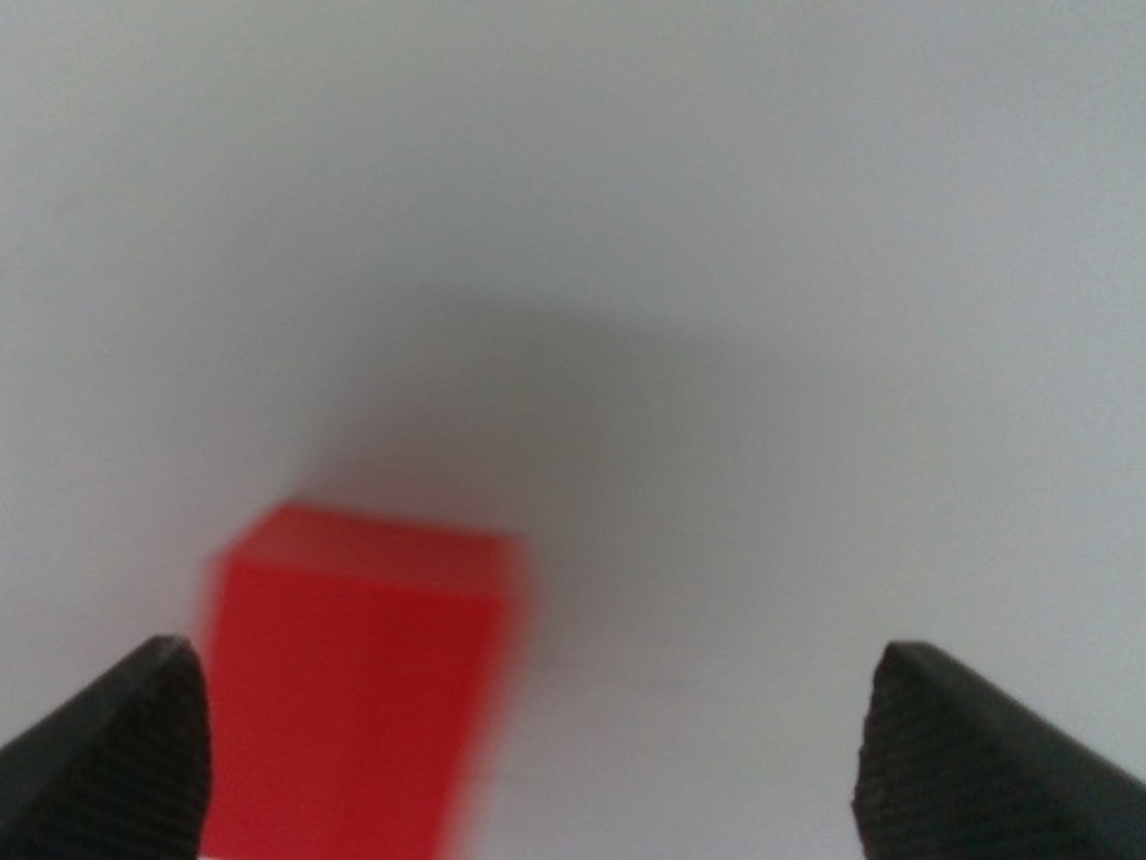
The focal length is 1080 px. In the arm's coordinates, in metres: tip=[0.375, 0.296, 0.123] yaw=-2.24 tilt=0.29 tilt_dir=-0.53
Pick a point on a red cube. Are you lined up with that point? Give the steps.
Red cube: pixel (364, 624)
Going straight down, the gripper lands at: (533, 551)
Gap right in the image ~ -0.027 m
Gap up in the image ~ -0.003 m
Image right, in the arm's axes = (cos(yaw), sin(yaw)) = (cos(-2.24), sin(-2.24)) = (-0.620, -0.784)
Image up, in the arm's axes = (-sin(yaw), cos(yaw)) = (0.784, -0.620)
Move = gap right * image right + gap up * image up = -0.027 * (-0.620, -0.784) + (-0.003) * (0.784, -0.620) = (0.014, 0.023) m
New position = tip + move = (0.375, 0.296) + (0.014, 0.023) = (0.389, 0.319) m
Length of the move = sqrt(0.014**2 + 0.023**2) = 0.027 m
Lined up (within 0.02 m)? 0.027 >= 0.02, so no
